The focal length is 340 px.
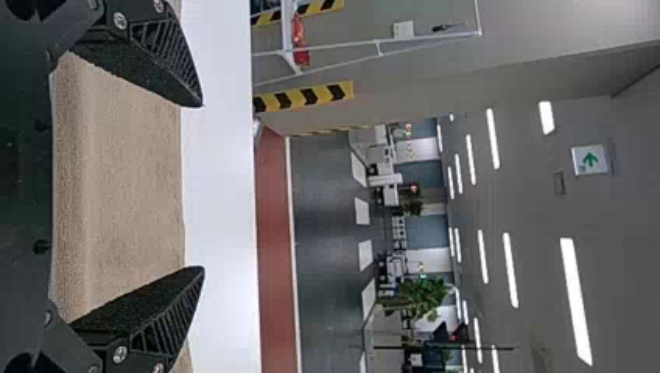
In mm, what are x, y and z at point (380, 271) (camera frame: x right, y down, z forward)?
(1253, 2375, 9302)

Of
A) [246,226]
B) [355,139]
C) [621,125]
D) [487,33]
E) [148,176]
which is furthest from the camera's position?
[355,139]

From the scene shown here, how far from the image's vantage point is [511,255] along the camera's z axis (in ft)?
18.827

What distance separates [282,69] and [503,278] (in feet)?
20.033

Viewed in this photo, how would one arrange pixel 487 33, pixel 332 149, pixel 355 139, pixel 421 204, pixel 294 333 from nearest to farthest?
pixel 487 33, pixel 294 333, pixel 332 149, pixel 355 139, pixel 421 204

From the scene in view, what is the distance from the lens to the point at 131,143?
0.363 metres

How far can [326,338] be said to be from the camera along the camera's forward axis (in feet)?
13.264

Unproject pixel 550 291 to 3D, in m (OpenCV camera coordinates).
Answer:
(2.706, 1.340, 4.212)

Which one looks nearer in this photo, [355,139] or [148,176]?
[148,176]

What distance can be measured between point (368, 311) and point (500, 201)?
3.396 m

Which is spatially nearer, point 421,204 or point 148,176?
point 148,176

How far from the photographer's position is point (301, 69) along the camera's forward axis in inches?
88.79

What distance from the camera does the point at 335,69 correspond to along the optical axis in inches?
89.24

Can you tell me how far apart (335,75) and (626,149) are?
2.231 m

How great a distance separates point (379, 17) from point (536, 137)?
9.909 ft

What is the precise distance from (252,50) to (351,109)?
82.8 cm

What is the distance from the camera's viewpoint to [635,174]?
7.923 ft

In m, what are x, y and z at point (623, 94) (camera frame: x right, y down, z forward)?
(2.119, -0.671, 2.462)

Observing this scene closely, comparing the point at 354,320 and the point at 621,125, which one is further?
the point at 354,320

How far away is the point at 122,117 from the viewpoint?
1.158ft

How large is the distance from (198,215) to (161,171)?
107mm

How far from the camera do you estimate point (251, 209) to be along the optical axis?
650 mm

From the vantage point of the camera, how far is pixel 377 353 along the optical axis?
7.004m
